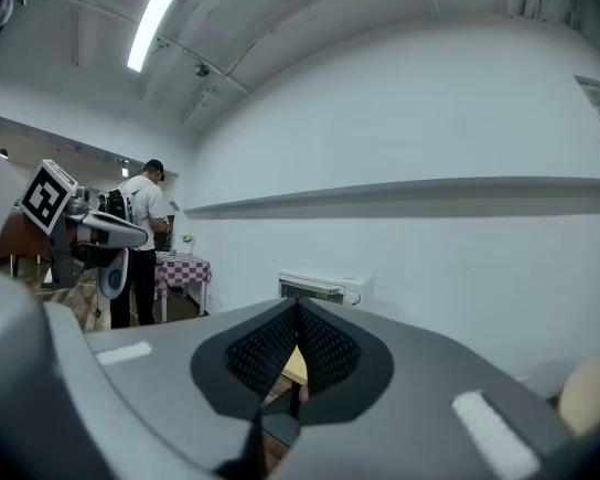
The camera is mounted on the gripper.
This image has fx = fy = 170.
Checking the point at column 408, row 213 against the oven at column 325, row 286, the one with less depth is the oven at column 325, row 286.
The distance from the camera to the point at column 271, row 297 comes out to 1.38m.
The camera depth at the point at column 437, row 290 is 0.72m.
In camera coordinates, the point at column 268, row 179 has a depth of 1.28m.
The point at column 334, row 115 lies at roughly 0.95m from the camera.
